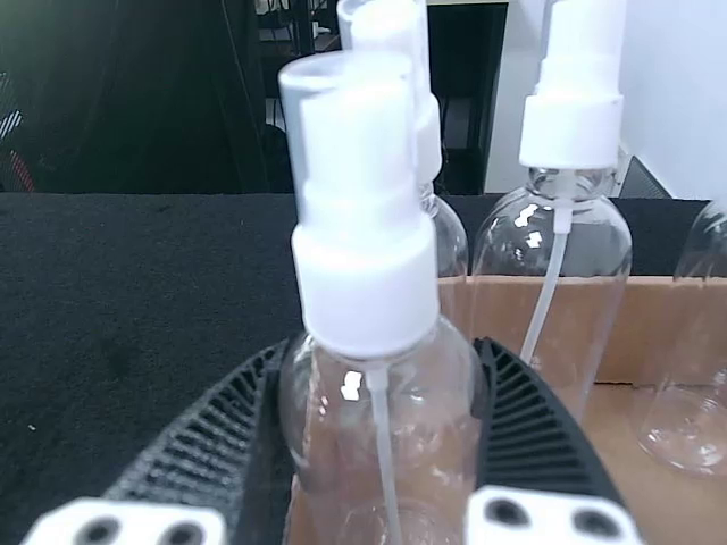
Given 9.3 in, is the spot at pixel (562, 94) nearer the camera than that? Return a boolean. True
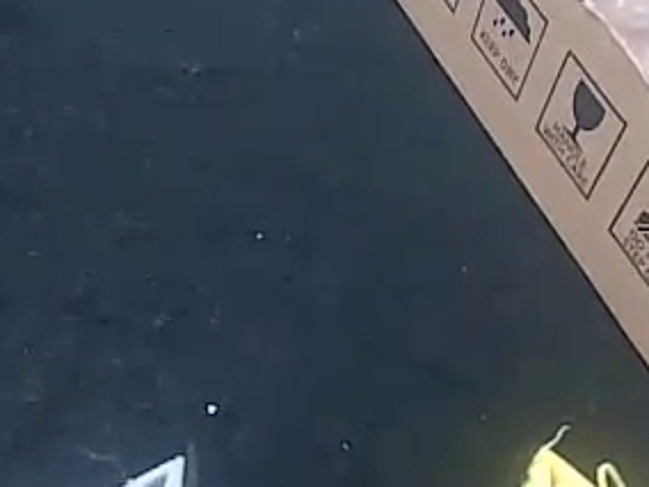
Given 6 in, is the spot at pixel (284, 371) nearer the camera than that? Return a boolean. False
